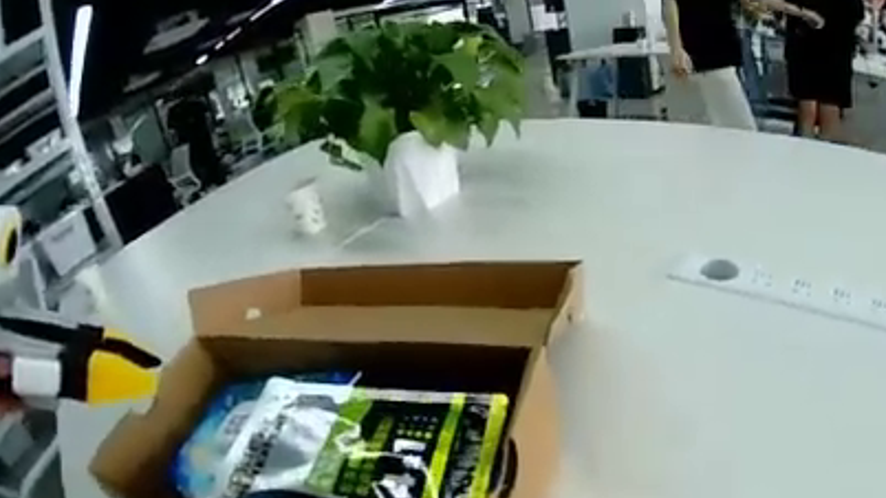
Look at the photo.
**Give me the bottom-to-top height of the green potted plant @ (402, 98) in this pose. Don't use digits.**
ten inches

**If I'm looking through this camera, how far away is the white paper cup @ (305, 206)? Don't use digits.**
twenty-seven inches

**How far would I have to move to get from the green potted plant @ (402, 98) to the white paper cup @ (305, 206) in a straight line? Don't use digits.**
ten inches

